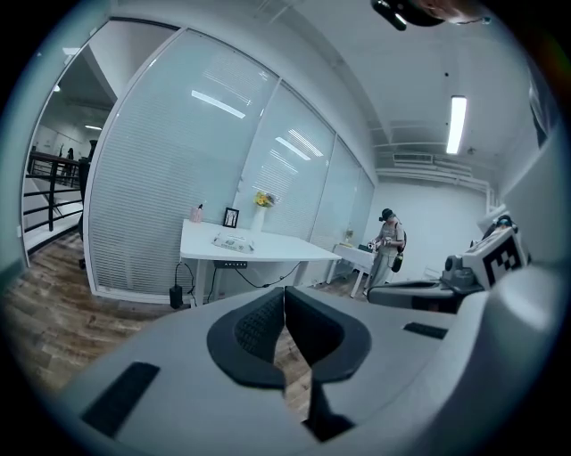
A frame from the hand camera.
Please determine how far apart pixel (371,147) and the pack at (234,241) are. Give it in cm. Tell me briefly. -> About 368.2 centimeters.
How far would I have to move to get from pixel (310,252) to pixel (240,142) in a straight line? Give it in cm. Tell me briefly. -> Around 104.3 centimeters, point to point.
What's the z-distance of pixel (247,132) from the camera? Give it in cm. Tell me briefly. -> About 98.2 centimeters from the camera.
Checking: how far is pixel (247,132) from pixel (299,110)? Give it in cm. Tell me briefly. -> Somewhere around 74.6 centimeters.
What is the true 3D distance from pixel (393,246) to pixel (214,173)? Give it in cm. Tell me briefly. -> About 269.7 centimeters.
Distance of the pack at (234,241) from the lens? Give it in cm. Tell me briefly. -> Maybe 57.0 centimeters.
